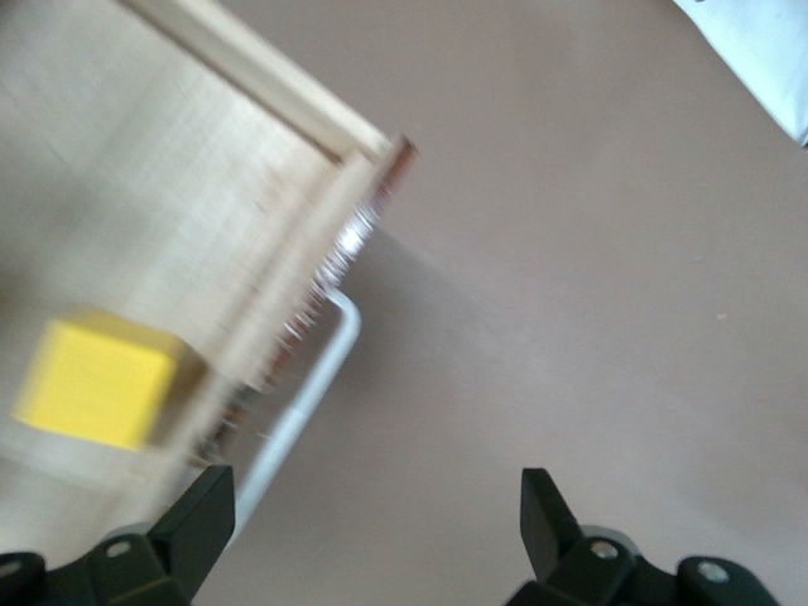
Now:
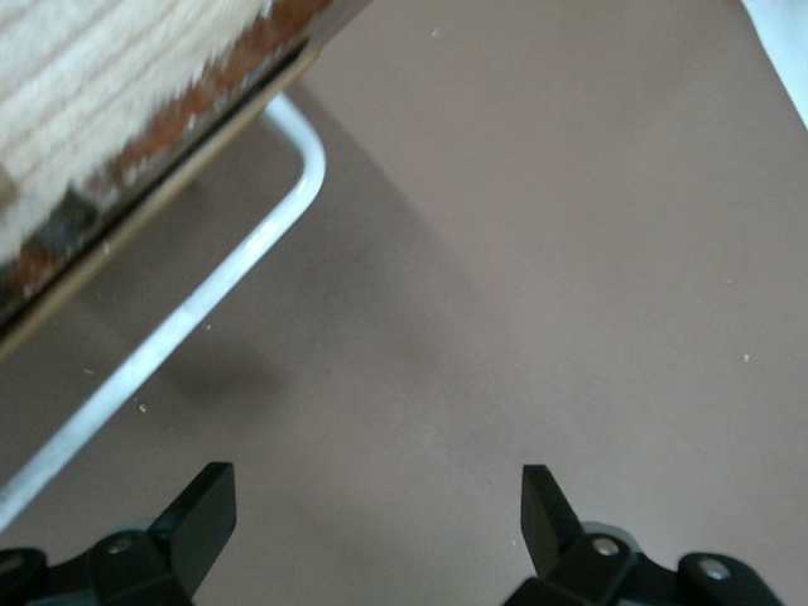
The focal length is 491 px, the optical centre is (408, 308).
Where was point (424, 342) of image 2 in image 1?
[448, 362]
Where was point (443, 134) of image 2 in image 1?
[437, 206]
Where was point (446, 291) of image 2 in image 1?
[458, 321]
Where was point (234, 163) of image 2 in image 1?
hidden
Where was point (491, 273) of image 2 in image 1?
[491, 300]
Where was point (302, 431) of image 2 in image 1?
[372, 439]
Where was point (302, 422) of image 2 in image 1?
[371, 433]
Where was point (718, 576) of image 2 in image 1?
on the gripper
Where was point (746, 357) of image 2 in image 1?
[721, 316]
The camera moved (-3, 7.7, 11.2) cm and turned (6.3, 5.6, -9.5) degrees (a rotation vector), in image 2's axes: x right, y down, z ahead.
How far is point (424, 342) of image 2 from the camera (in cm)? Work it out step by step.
In image 1: (448, 362)
Lens distortion: small
Corrected for the turn = (448, 362) rotated by (-6.3, -5.6, 9.5) degrees = (386, 419)
Disparity in y = 419 - 342 = 77 px
Pixels from centre = 419 - 308 = 111 px
Depth = (focal length * move down - pixels from centre * move ahead) / disparity = (491 * 7.7 - 111 * 11.2) / 77 = (3780.7 - 1243.2) / 77 = 2537.5 / 77 = 33.0 cm
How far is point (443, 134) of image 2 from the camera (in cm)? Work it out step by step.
In image 1: (437, 206)
Lens distortion: small
Corrected for the turn = (437, 206) rotated by (-6.3, -5.6, 9.5) degrees = (401, 263)
Disparity in y = 263 - 134 = 129 px
Pixels from centre = 263 - 308 = -45 px
Depth = (focal length * move down - pixels from centre * move ahead) / disparity = (491 * 7.7 - (-45) * 11.2) / 129 = (3780.7 - (-504)) / 129 = 4284.7 / 129 = 33.2 cm
